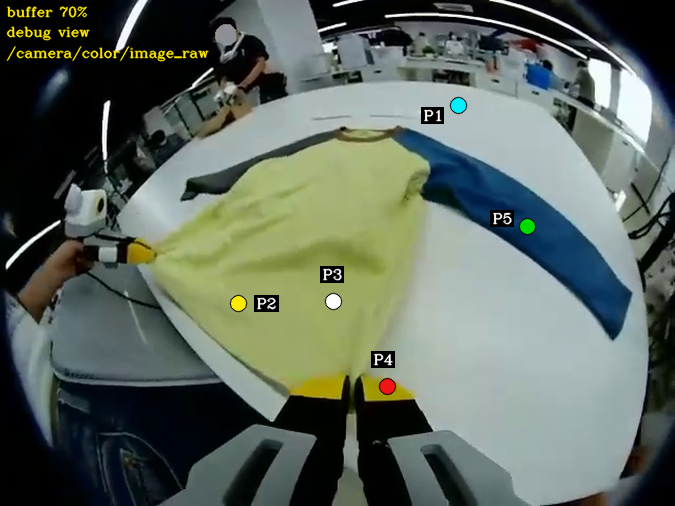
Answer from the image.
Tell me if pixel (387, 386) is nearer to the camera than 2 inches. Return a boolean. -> false
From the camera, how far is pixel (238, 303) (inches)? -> The scene depth at pixel (238, 303) is 7.4 inches.
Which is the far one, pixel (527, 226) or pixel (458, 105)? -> Of the pair pixel (527, 226) and pixel (458, 105), the one farther out is pixel (458, 105).
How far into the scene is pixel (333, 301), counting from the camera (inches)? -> Relative to the camera, pixel (333, 301) sits at a depth of 6.8 inches.
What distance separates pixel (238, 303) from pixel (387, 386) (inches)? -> Pixel (387, 386) lies at a distance from pixel (238, 303) of about 6.1 inches.
